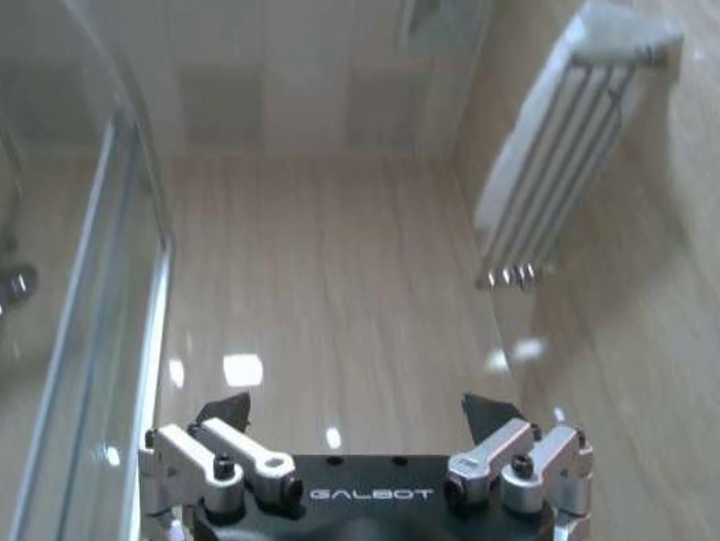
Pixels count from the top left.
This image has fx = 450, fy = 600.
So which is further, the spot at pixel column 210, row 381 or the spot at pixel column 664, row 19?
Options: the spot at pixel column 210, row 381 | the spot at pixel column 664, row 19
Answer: the spot at pixel column 210, row 381
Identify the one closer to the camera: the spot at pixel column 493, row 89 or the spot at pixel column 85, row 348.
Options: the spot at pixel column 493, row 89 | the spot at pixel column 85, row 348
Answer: the spot at pixel column 85, row 348
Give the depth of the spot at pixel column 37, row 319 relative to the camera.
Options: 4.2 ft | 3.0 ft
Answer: 4.2 ft
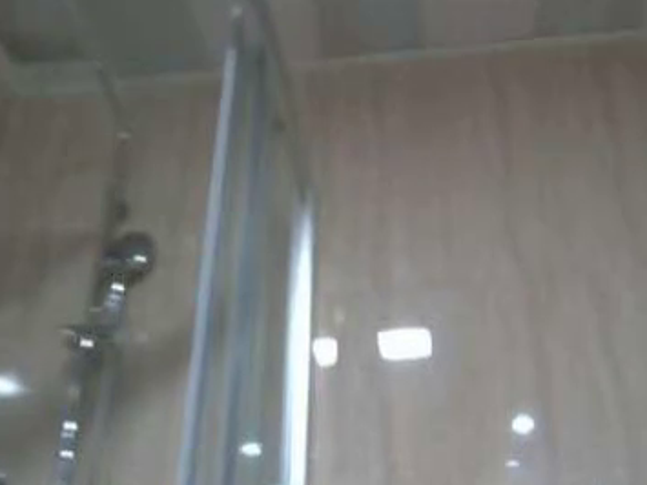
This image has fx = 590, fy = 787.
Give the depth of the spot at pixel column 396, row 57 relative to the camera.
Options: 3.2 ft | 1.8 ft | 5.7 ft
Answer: 5.7 ft
